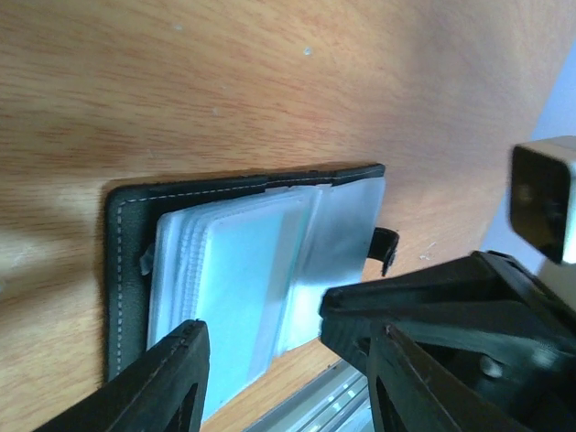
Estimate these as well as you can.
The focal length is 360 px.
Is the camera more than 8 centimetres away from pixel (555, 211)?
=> yes
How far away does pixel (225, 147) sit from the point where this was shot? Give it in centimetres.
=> about 11.5 centimetres
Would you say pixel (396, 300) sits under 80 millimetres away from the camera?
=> no
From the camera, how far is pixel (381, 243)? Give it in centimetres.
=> about 21.9 centimetres
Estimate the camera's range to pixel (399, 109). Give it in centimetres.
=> about 19.9 centimetres
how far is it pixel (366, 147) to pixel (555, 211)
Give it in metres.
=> about 0.087 metres
